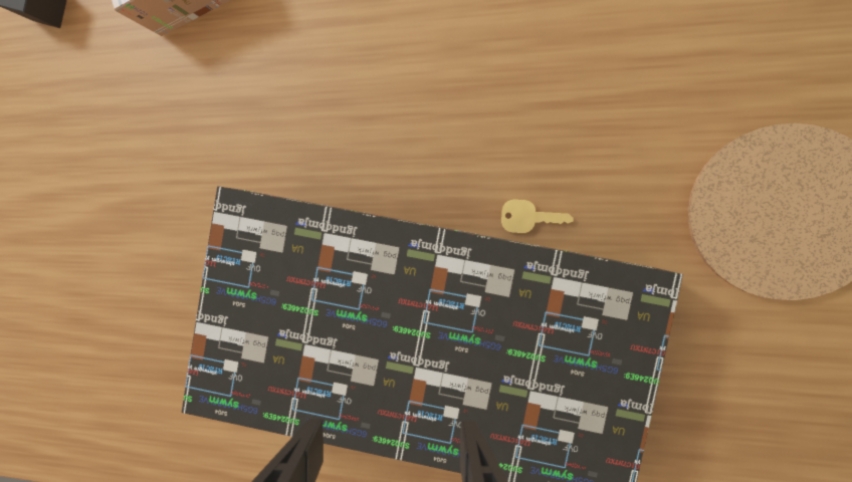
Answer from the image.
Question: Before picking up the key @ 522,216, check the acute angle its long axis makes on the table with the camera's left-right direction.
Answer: 4 deg

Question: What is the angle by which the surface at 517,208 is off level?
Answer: 0 deg

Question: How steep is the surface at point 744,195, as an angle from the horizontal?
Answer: 0 deg

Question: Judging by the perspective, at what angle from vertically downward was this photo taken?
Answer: 11 deg

